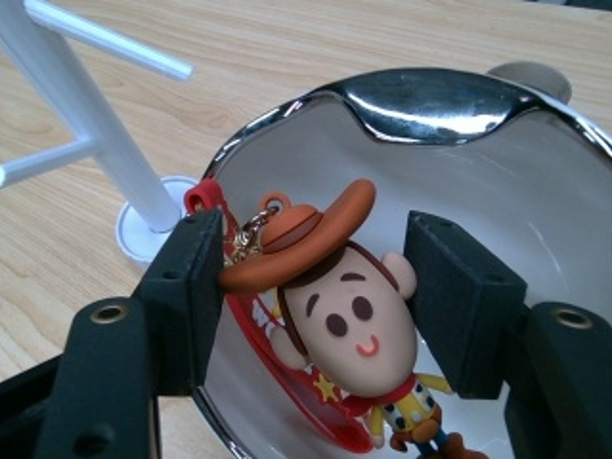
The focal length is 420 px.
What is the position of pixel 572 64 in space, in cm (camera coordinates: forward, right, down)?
(26.0, 16.1, -10.0)

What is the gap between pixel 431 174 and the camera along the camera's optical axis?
0.16m

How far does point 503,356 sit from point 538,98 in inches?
2.46

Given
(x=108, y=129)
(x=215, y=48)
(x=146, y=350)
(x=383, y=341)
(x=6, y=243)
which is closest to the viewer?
(x=146, y=350)

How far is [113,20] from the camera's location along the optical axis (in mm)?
375

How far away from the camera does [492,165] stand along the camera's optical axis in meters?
0.14

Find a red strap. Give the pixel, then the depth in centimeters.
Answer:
(205,196), 10.2 centimeters

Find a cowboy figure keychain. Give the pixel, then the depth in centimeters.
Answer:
(345,310), 8.6 centimeters

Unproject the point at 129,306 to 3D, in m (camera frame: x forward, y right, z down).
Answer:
(0.069, -0.030, 0.013)

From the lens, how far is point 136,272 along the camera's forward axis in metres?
0.23

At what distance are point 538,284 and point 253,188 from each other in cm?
10.4

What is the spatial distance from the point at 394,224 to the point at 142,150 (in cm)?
19.4

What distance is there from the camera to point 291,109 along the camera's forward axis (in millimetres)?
123

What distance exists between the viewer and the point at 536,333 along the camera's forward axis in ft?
0.23

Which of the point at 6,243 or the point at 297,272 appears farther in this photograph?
the point at 6,243

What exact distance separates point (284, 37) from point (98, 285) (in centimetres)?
22.5

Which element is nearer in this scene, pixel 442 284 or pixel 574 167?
pixel 442 284

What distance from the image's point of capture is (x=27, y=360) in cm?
21.3

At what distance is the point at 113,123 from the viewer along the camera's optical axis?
169 mm
